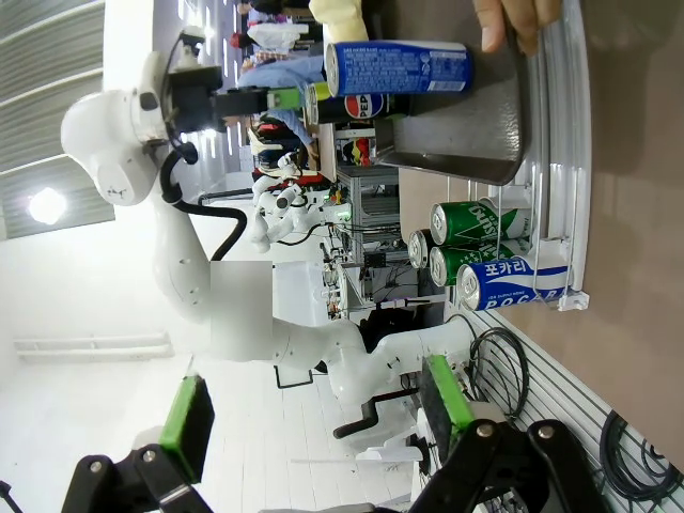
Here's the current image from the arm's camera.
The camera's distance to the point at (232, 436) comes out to 295 centimetres.
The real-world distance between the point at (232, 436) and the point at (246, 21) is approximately 497 centimetres.
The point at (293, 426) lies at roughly 312 centimetres from the camera.
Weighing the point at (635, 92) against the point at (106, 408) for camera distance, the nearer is the point at (635, 92).
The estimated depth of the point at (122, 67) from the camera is 325 centimetres.
